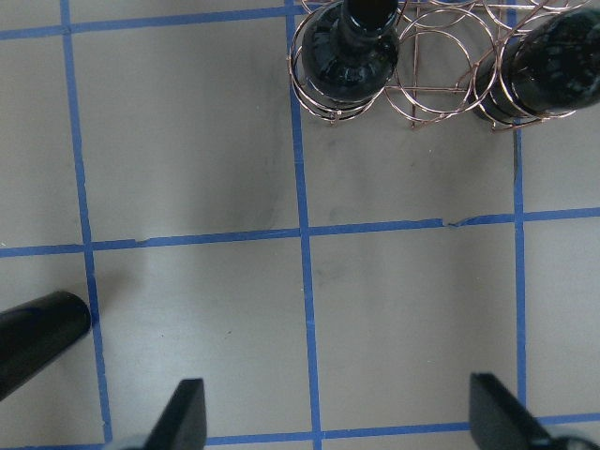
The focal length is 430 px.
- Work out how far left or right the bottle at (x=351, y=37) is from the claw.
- right 15 millimeters
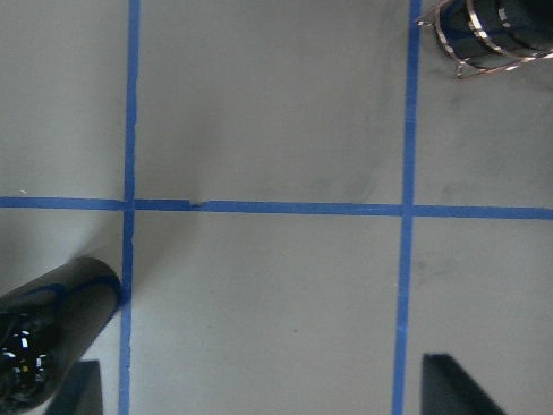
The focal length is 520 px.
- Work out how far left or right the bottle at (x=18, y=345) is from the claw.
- left 129 millimeters
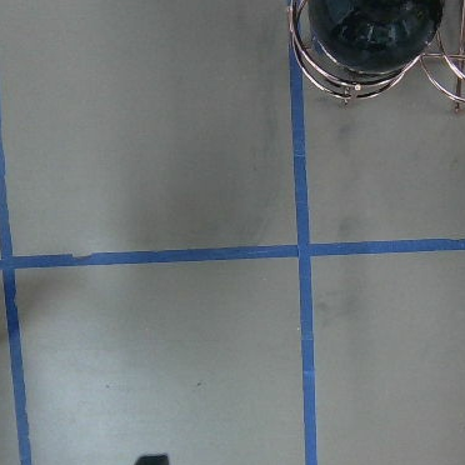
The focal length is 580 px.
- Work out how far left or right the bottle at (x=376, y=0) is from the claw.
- right 23 millimeters
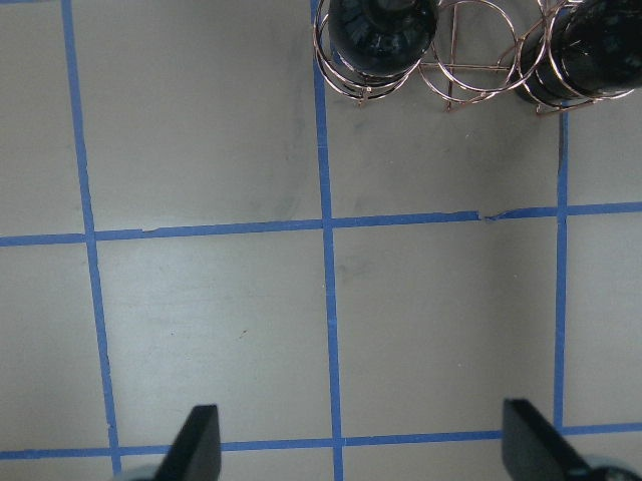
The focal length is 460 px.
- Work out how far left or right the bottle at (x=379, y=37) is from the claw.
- right 22 millimeters
